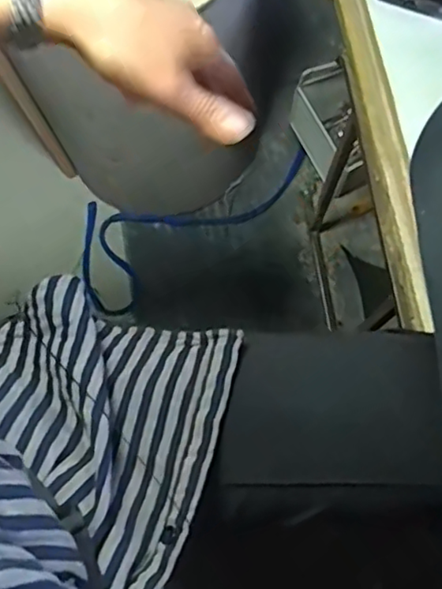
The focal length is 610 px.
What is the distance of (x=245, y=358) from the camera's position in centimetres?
41.6

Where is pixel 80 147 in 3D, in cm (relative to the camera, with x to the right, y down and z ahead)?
(-22.7, -23.8, 98.1)

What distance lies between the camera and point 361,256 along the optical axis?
0.922 meters

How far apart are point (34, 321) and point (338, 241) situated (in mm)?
608

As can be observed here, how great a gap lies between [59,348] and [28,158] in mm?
687

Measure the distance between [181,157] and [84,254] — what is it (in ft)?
0.885

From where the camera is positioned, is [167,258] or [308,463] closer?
[308,463]

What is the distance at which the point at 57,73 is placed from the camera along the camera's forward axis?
911 mm

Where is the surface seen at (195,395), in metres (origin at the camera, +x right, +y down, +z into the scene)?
(-0.016, 0.065, 0.397)

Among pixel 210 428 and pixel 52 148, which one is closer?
pixel 210 428

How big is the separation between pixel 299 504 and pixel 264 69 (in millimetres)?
753

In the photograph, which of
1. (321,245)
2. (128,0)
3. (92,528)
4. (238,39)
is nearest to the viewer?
(128,0)

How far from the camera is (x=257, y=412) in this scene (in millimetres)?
405

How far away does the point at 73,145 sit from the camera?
984 millimetres

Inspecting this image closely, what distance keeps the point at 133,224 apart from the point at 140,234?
0.070 feet

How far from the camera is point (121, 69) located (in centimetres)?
31.3

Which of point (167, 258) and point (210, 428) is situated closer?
point (210, 428)

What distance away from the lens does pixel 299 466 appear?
0.387m

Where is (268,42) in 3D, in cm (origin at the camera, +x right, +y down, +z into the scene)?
(7.6, -40.2, 94.9)

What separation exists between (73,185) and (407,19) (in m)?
0.637

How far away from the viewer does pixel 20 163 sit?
1000 millimetres

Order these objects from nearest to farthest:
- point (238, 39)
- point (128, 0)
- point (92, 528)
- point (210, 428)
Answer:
1. point (128, 0)
2. point (92, 528)
3. point (210, 428)
4. point (238, 39)

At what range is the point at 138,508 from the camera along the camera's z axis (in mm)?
379
